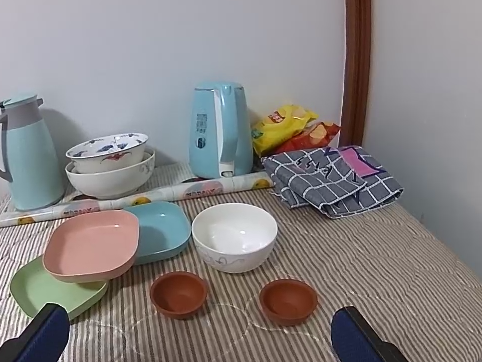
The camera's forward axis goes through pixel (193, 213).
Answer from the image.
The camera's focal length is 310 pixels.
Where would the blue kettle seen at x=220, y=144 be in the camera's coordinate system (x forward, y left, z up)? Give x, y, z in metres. 0.616, -0.042, 0.150
